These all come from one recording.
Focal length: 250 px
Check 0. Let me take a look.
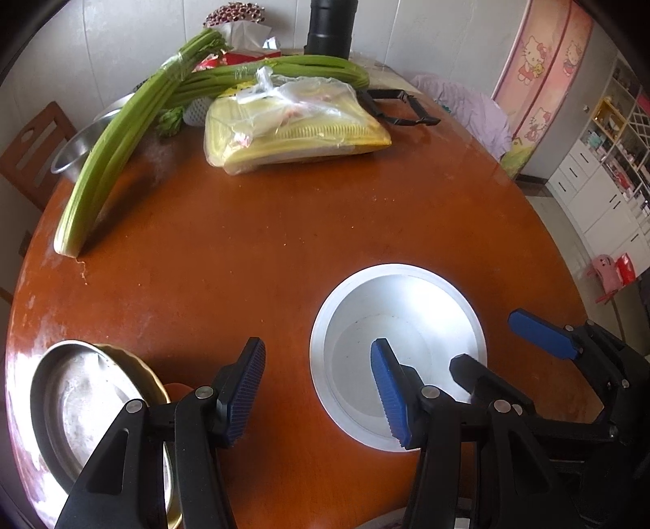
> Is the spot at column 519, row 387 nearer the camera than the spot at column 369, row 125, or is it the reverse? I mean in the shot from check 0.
the spot at column 519, row 387
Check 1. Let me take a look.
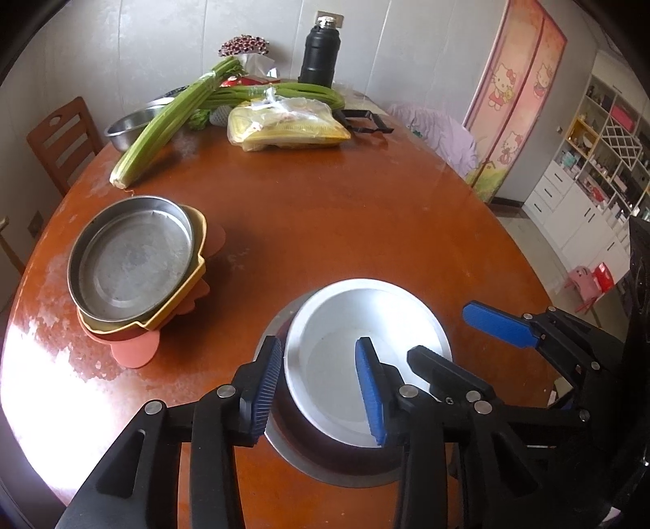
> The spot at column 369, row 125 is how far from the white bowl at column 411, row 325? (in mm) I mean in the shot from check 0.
about 229 millimetres
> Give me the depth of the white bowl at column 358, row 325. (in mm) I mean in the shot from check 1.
about 182 millimetres
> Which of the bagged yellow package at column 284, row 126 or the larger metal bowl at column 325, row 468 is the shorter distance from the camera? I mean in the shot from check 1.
the larger metal bowl
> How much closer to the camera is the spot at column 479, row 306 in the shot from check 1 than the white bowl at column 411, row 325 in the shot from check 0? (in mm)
35 millimetres
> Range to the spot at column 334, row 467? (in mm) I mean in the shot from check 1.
about 113 millimetres
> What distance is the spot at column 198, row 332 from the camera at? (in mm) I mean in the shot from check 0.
about 171 millimetres
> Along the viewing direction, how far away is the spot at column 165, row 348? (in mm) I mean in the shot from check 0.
about 162 millimetres
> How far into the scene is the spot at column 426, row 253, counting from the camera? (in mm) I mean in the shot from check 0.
about 225 millimetres
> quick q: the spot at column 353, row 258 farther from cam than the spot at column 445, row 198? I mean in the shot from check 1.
no
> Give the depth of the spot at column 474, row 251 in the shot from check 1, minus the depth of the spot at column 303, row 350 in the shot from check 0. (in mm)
147 millimetres
